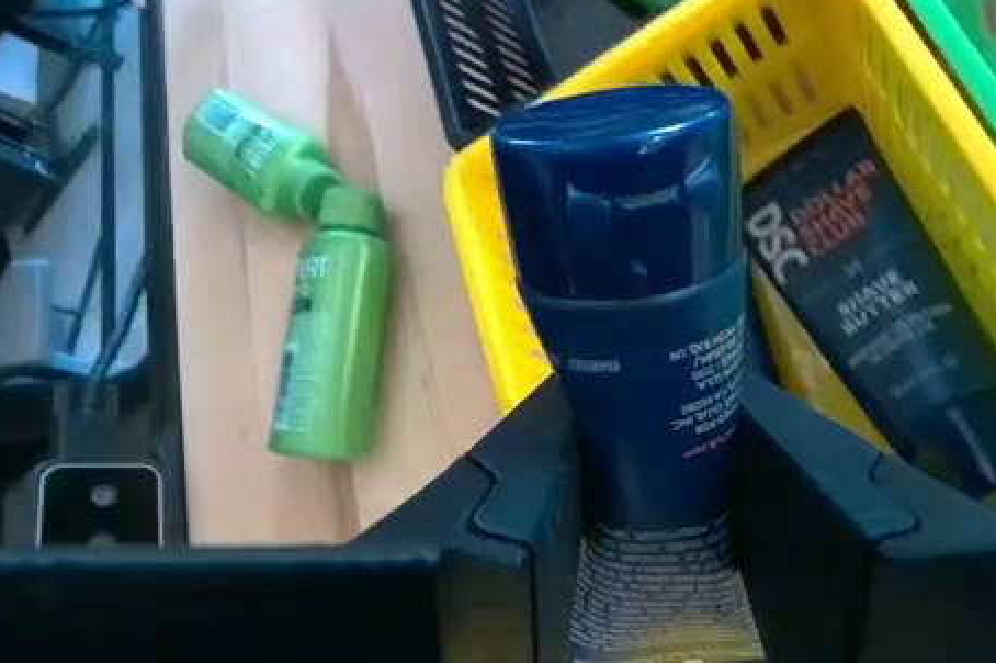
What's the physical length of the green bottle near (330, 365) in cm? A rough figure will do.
Roughly 10 cm.
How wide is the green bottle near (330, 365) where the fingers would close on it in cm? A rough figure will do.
Roughly 3 cm.
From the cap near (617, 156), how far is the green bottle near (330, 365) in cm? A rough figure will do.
Roughly 20 cm.
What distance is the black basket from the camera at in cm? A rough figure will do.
Roughly 27 cm.
